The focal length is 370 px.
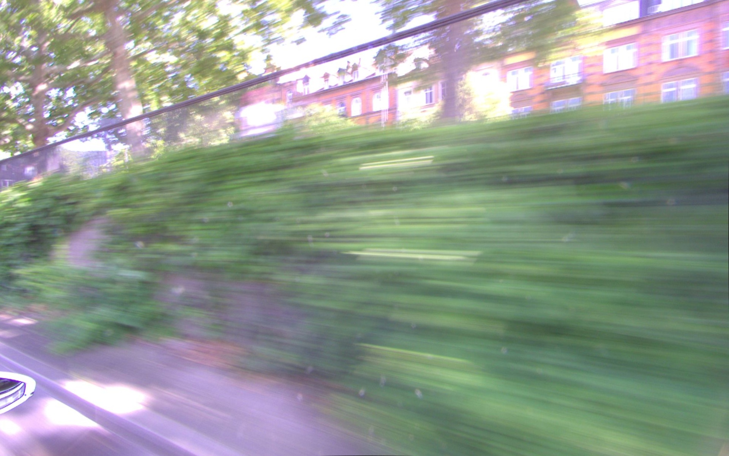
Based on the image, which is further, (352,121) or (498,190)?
(352,121)

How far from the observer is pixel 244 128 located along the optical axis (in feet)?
12.1

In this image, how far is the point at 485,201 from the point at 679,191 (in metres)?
0.92

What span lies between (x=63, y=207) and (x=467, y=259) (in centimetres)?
644

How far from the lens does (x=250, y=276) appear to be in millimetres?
3480

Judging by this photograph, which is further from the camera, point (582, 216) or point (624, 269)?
point (582, 216)

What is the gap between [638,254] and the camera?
183 centimetres

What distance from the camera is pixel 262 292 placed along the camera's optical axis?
3551 mm

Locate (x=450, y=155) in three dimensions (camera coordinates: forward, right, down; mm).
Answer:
(2284, 524, -464)

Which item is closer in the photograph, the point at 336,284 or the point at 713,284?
the point at 713,284

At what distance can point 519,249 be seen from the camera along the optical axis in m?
2.20

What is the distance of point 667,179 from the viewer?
1738 mm

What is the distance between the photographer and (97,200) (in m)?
4.49

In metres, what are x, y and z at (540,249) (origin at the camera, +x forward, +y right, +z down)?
(1.81, 0.85, 0.07)

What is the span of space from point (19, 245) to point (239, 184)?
5620mm

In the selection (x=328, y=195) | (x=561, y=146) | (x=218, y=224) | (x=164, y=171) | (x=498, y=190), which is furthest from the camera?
(x=164, y=171)

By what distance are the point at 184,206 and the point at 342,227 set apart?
6.38 feet

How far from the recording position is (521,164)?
2.34 metres

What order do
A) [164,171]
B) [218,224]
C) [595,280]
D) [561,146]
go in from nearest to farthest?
1. [595,280]
2. [561,146]
3. [218,224]
4. [164,171]

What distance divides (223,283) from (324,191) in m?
1.44

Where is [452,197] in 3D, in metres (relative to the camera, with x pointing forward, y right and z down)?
(2.28, 0.54, -0.22)

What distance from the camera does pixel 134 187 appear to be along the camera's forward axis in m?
4.52

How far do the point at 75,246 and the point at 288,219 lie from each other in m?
5.35
